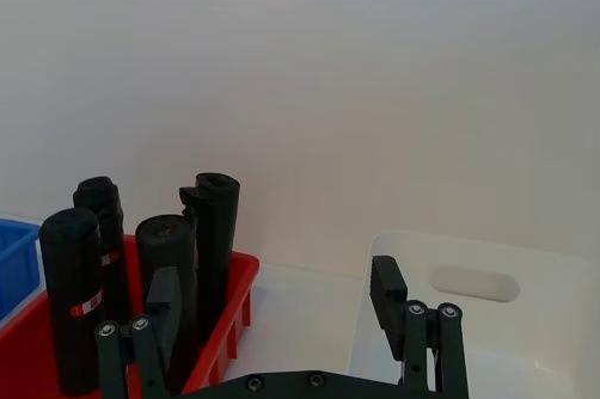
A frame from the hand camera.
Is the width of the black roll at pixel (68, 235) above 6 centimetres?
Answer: No
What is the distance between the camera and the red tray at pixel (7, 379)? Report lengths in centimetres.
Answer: 38.0 centimetres
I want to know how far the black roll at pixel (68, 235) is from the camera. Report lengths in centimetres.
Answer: 35.4 centimetres
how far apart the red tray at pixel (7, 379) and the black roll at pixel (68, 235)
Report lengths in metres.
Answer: 0.140 metres
